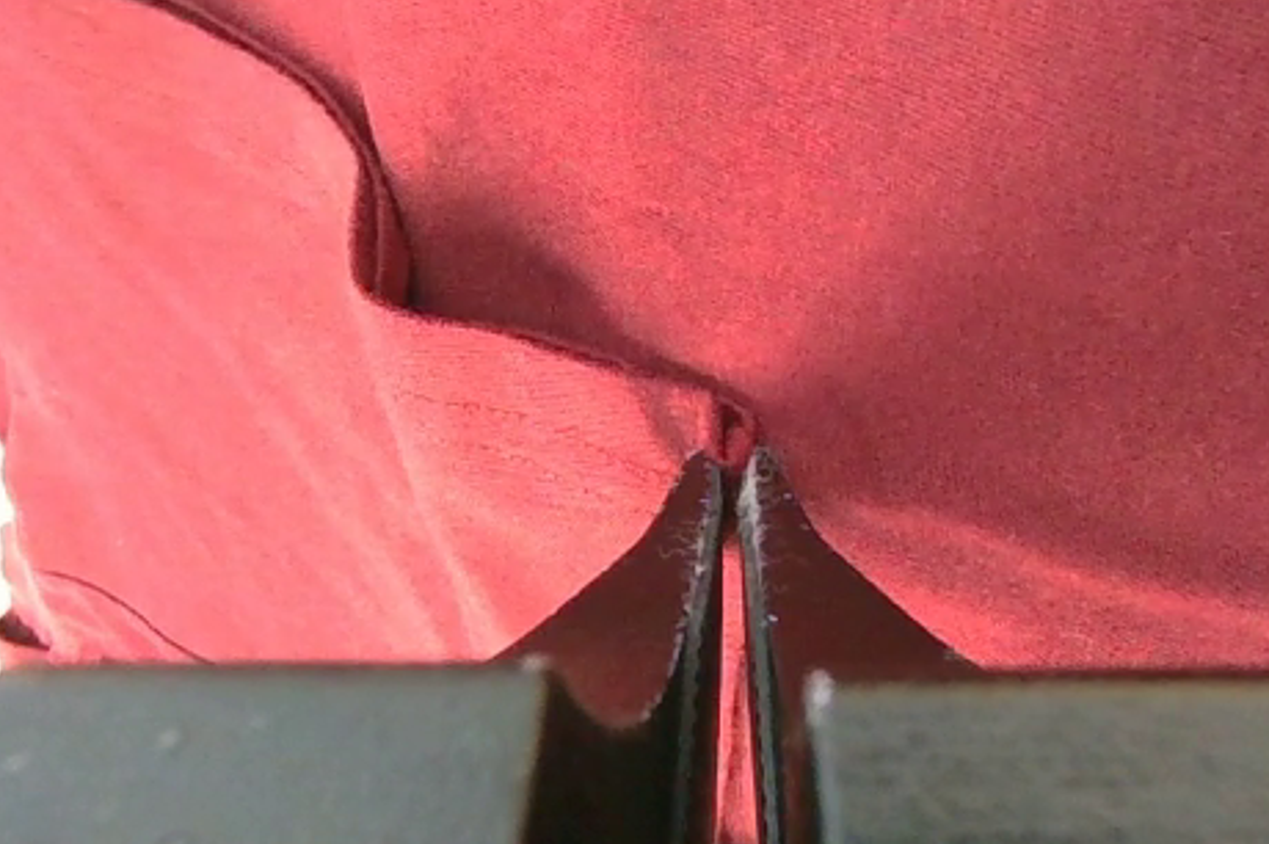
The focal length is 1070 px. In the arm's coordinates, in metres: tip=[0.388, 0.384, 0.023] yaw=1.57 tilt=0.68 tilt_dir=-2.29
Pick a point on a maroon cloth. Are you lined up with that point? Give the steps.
Maroon cloth: pixel (434, 108)
Where the gripper would land, going straight down: (740, 487)
Offset right in the image ≈ -0.047 m
Offset up in the image ≈ 0.049 m
Image right, in the arm's axes = (cos(yaw), sin(yaw)) = (cos(1.57), sin(1.57)) = (0.001, 1.000)
Image up, in the arm's axes = (-sin(yaw), cos(yaw)) = (-1.000, 0.001)
Move = offset right × image right + offset up × image up = -0.047 × (0.001, 1.000) + 0.049 × (-1.000, 0.001) = (-0.049, -0.047) m
Goal = tip + move = (0.388, 0.384) + (-0.049, -0.047) = (0.339, 0.337) m
Length of the move = √((-0.049)² + (-0.047)²) = 0.068 m
Lined up (within 0.02 m)? 0.068 ≥ 0.02, so no
